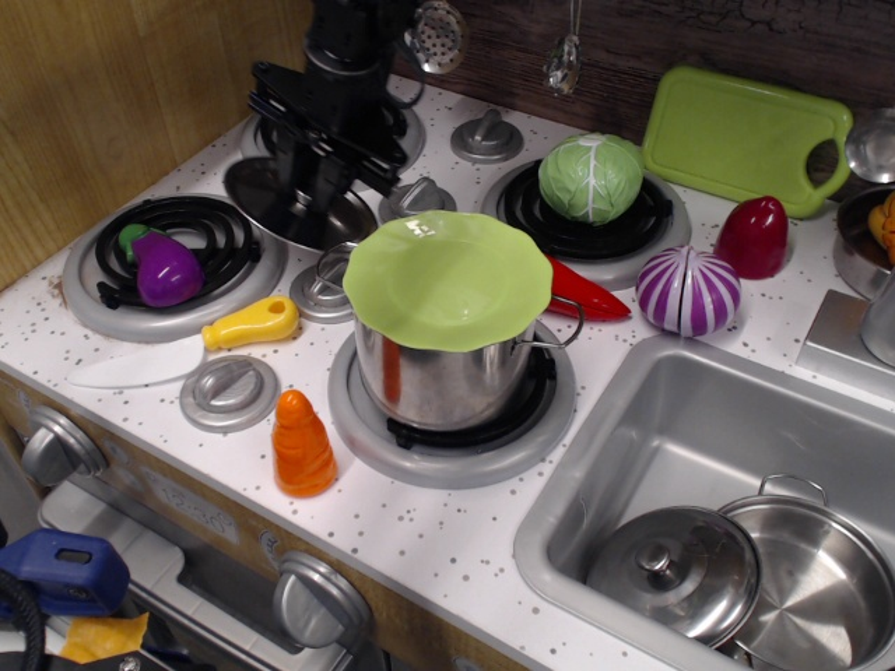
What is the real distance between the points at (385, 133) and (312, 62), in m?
0.063
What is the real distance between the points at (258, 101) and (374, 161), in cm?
7.7
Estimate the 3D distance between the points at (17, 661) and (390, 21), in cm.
31.3
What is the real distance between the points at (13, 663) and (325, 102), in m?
0.303
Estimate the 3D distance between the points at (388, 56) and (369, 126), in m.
0.039
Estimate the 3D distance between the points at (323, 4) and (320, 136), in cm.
9.0
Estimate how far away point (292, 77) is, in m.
0.480
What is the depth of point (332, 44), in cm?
42.3
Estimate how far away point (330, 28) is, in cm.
41.7
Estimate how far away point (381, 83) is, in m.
0.474
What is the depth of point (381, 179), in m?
0.480
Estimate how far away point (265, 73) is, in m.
0.476
